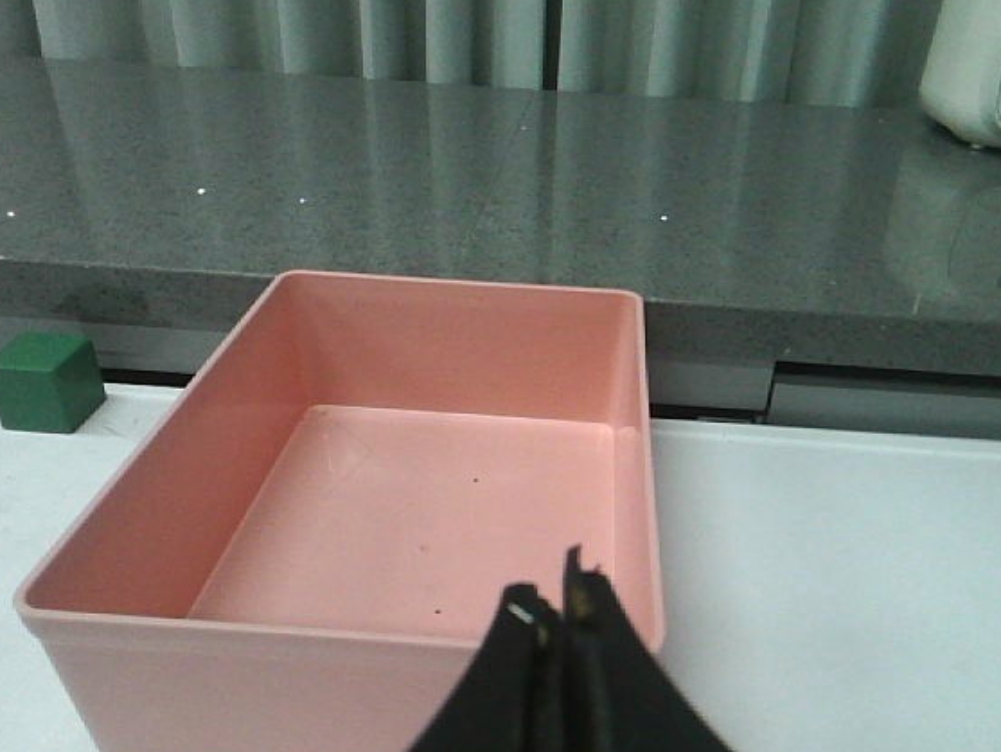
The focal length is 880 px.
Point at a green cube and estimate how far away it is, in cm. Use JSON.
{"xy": [42, 380], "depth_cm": 57.4}
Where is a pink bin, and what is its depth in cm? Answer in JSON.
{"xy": [270, 598], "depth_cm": 46.7}
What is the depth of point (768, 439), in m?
0.62
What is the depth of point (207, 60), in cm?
116.4
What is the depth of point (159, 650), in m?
0.33
